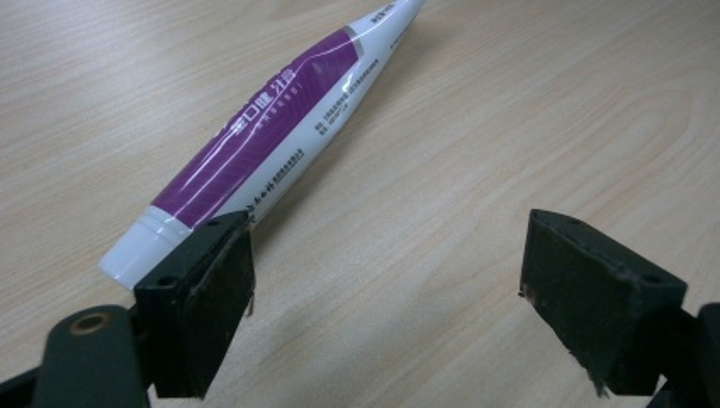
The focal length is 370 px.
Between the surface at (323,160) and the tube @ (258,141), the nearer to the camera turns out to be the tube @ (258,141).
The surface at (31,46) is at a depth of 20 centimeters.
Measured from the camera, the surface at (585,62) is 20 centimeters away.
